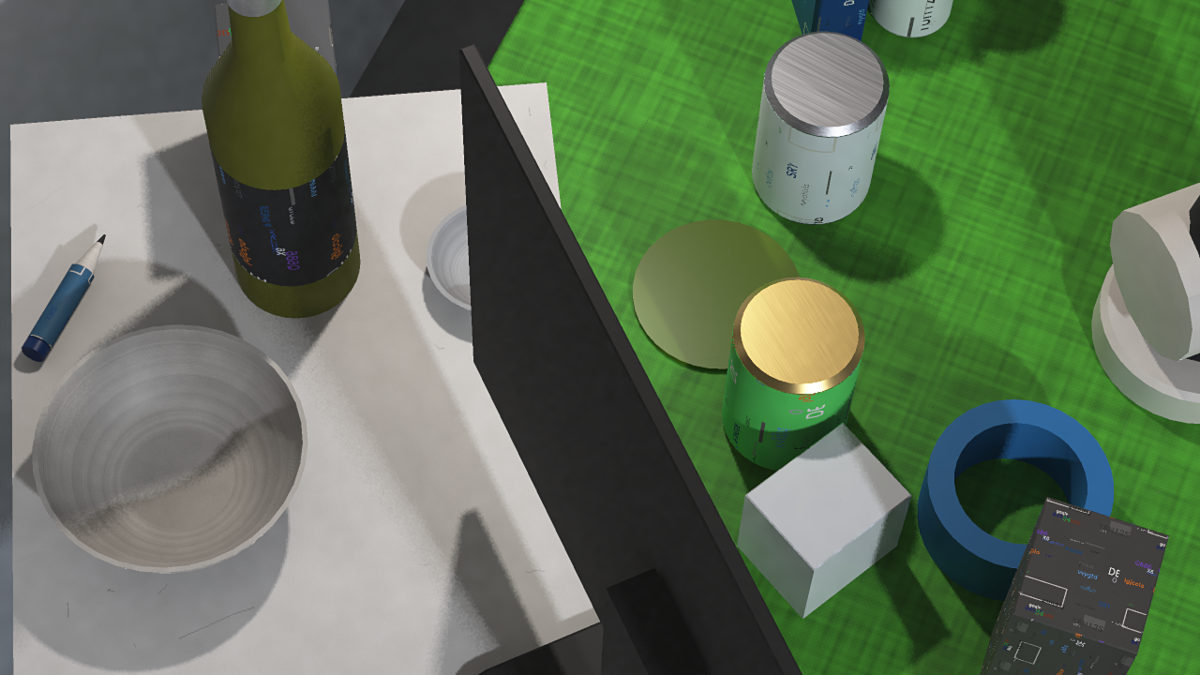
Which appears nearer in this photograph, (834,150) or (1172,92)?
(834,150)

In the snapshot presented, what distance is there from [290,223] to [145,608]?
0.235 meters

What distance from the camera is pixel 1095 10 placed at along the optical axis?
1732 millimetres

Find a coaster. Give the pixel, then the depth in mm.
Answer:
(703, 287), 1626 mm

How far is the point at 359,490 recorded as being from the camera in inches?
61.43

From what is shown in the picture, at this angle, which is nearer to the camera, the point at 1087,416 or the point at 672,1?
the point at 1087,416

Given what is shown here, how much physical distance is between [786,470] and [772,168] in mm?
213

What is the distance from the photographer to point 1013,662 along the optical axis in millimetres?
1388

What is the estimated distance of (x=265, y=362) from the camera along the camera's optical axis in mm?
1544

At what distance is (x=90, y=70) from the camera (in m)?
2.031

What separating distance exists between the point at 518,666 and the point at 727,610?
0.382 metres

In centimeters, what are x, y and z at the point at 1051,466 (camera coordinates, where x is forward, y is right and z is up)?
(156.6, 26.4, -7.5)

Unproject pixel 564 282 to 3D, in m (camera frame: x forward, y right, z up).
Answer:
(1.199, -0.016, 0.025)

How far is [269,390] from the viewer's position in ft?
5.093

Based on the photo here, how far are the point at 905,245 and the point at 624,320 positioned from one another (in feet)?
0.595

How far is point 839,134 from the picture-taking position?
1558 mm

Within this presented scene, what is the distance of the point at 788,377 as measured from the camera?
148.0cm
